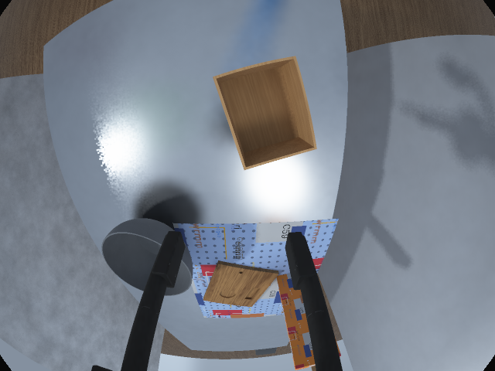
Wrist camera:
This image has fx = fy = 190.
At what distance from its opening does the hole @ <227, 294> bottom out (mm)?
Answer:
4
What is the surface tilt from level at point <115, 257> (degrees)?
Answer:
78
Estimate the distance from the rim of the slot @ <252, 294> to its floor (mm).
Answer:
6
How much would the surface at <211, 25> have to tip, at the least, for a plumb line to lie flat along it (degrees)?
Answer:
90
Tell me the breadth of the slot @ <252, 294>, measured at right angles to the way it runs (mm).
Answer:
19
